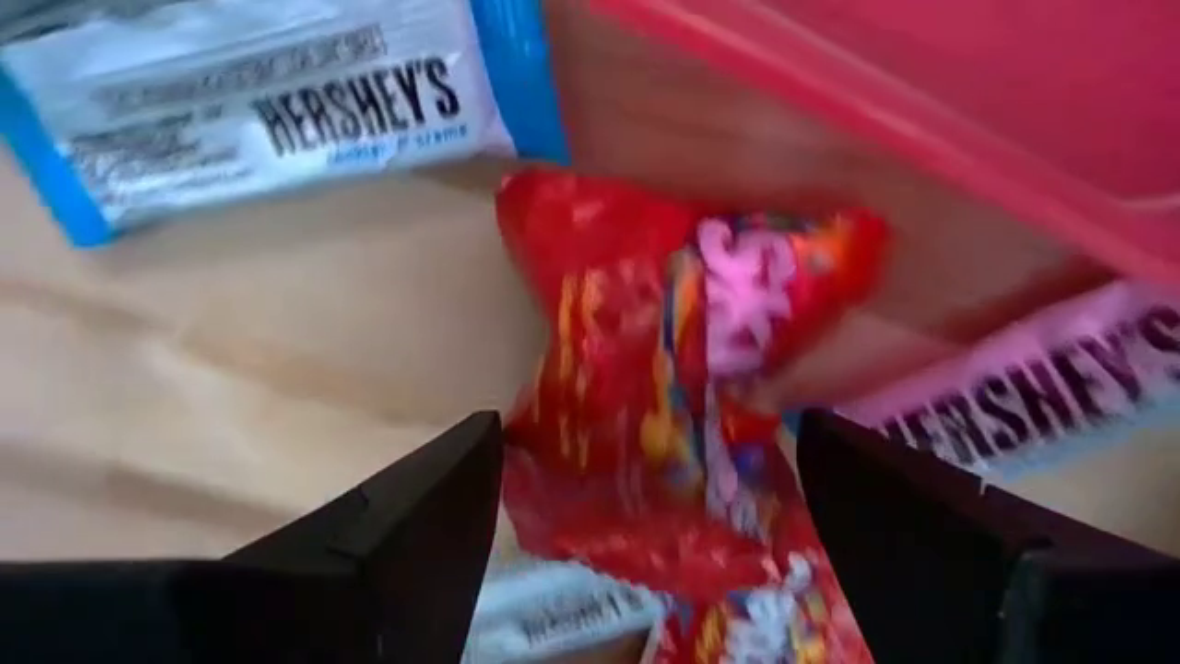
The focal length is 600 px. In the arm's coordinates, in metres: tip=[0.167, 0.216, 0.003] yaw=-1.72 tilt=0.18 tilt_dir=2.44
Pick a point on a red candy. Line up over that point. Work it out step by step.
Red candy: at (692, 369)
Going straight down, the gripper lands at: (659, 433)
Offset right in the picture ≈ 0.004 m
Offset up in the picture ≈ 0.018 m
Picture right, in the arm's axes = (cos(yaw), sin(yaw)) = (cos(-1.72), sin(-1.72)) = (-0.149, -0.989)
Picture up, in the arm's axes = (-sin(yaw), cos(yaw)) = (0.989, -0.149)
Move = offset right · picture right + offset up · picture up = 0.004 · (-0.149, -0.989) + 0.018 · (0.989, -0.149) = (0.017, -0.007) m
New position = tip + move = (0.167, 0.216) + (0.017, -0.007) = (0.184, 0.209) m
Distance to move = √(0.017² + (-0.007)²) = 0.018 m
Already lined up (within 0.02 m)? 0.018 < 0.02, so yes
